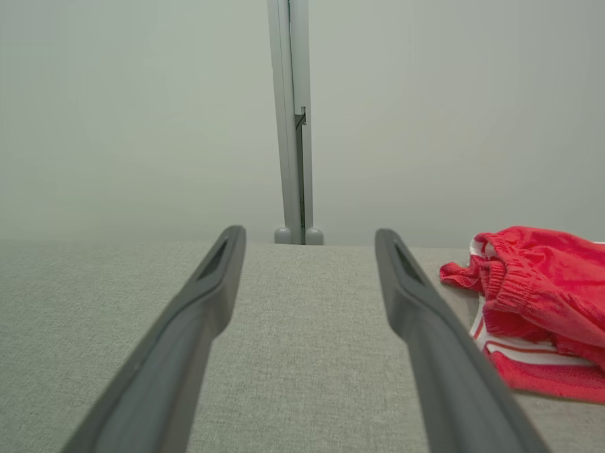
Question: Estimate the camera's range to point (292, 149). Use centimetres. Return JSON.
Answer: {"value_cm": 66.6}

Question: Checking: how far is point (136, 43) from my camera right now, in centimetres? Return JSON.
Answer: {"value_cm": 61.1}

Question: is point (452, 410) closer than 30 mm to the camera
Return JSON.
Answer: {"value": false}

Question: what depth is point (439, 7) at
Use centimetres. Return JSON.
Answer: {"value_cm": 51.0}

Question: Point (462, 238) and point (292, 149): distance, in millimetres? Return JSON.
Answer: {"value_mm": 402}

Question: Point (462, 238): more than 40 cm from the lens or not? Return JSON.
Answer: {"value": true}

